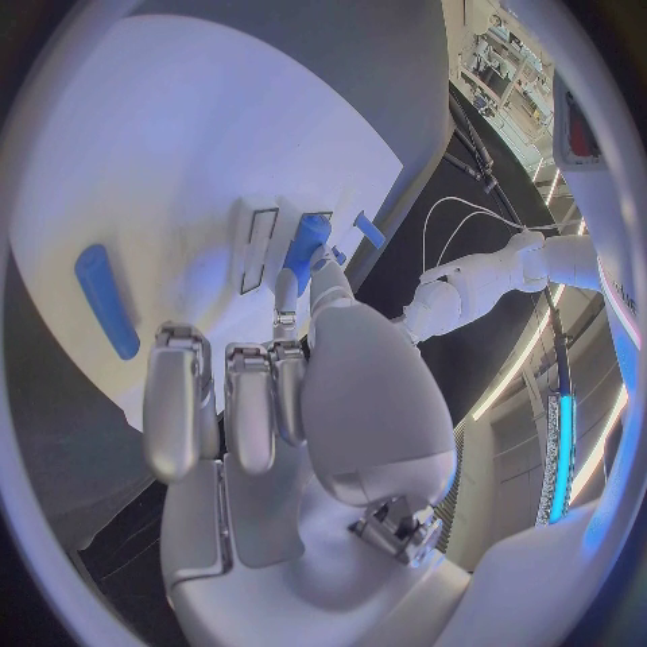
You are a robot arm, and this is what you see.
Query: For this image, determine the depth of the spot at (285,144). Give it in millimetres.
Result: 81
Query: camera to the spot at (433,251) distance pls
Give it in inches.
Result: 23.1
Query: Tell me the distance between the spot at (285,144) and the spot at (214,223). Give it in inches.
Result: 2.0
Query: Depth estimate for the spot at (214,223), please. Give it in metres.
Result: 0.082
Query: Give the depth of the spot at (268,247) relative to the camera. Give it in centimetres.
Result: 11.3
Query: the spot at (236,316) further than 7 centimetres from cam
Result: Yes
